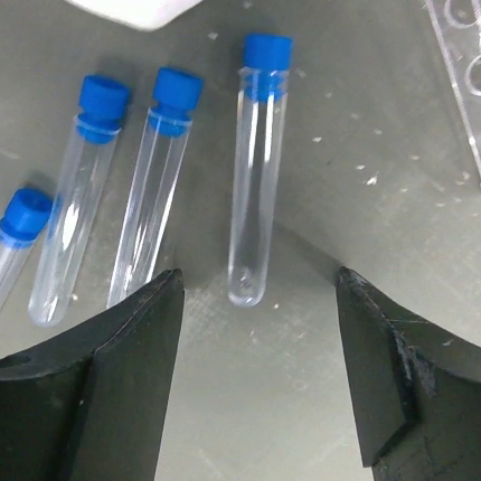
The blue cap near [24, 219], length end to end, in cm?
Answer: Around 1.8 cm
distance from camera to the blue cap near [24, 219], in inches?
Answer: Around 5.4 in
